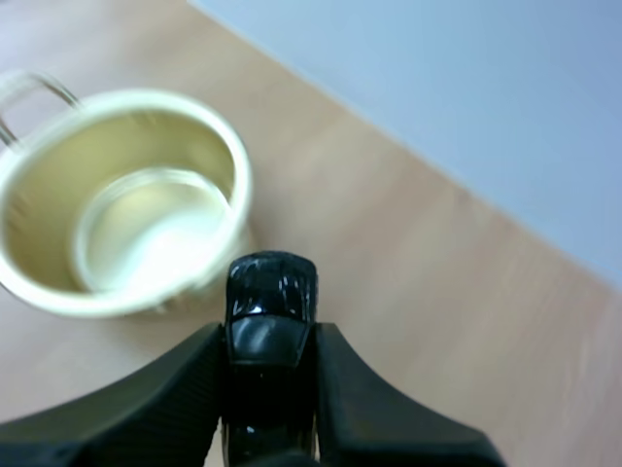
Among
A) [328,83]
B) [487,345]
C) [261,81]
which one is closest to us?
[487,345]

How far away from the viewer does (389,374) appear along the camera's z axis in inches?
10.11

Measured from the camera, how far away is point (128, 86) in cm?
39.3

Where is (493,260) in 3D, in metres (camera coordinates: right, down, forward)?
(0.144, 0.018, 0.299)

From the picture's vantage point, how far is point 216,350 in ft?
0.34

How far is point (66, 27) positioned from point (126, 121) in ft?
0.94

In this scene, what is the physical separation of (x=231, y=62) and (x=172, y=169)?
0.19 meters

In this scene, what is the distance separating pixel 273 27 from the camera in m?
0.38

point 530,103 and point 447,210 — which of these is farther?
point 447,210

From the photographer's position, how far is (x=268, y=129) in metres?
0.36

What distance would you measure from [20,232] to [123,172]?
76 millimetres

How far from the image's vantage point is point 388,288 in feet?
0.94

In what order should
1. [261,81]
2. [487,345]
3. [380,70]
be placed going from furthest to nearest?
[261,81] > [380,70] > [487,345]

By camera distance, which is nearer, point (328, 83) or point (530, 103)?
point (530, 103)

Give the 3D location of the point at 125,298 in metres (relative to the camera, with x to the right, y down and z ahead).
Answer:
(-0.103, 0.033, 0.206)

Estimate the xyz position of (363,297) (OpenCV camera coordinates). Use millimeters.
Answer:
(38, 45, 284)

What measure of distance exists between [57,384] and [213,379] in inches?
8.61

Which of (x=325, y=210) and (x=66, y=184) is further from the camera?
(x=325, y=210)

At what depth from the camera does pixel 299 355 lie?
0.10 m

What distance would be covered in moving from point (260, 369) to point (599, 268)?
0.966ft

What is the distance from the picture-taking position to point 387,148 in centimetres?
35.3

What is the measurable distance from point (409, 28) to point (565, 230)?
18.9 centimetres

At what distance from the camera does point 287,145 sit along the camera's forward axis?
35.4 cm
